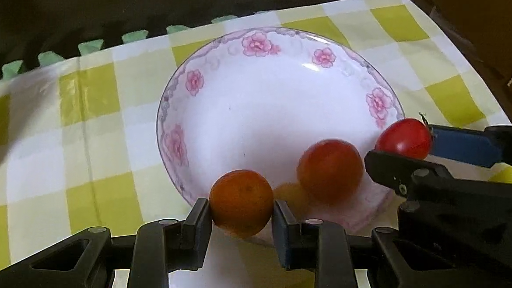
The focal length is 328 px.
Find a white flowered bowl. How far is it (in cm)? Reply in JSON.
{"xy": [272, 95], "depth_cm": 26.2}
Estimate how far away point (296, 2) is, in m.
0.33
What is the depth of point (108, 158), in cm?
23.1
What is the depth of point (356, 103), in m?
0.26
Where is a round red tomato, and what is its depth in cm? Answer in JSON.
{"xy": [330, 171], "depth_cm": 19.3}
